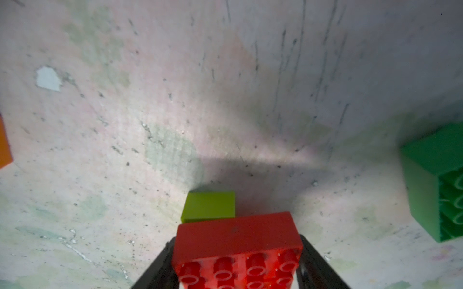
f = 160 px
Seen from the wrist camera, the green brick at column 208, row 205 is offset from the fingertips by 1.6 cm left.
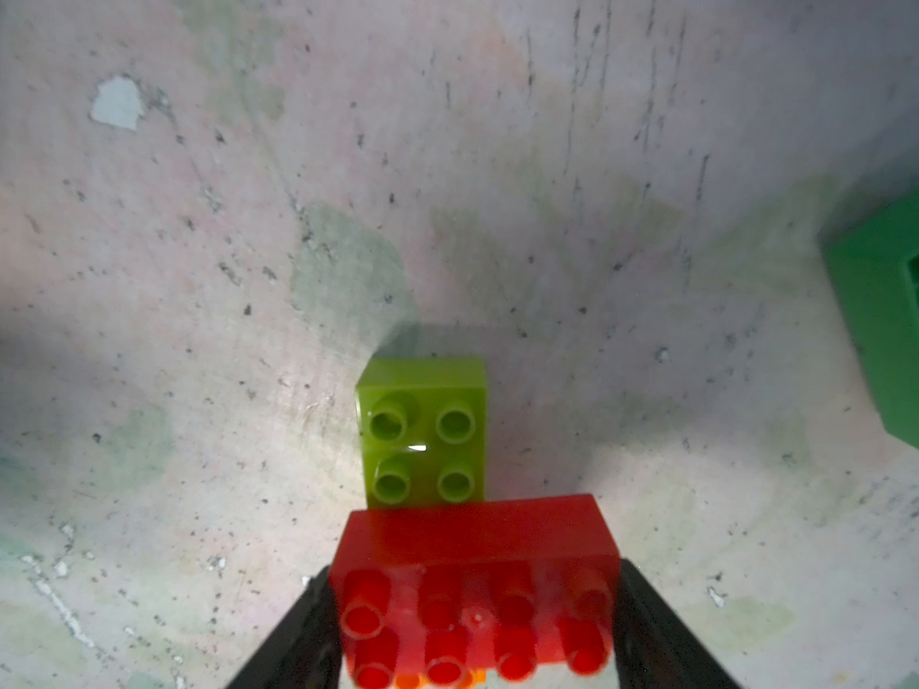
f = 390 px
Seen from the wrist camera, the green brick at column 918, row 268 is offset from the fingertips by 9.7 cm right.
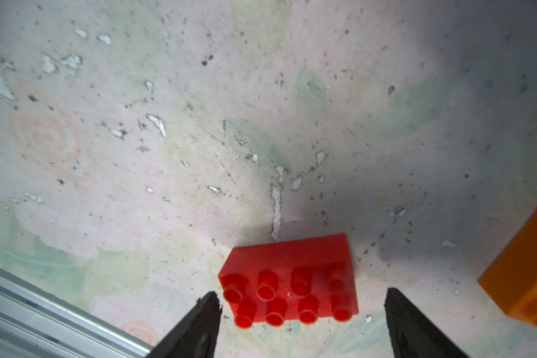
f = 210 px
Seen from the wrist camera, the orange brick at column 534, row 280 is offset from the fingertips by 10.1 cm right.
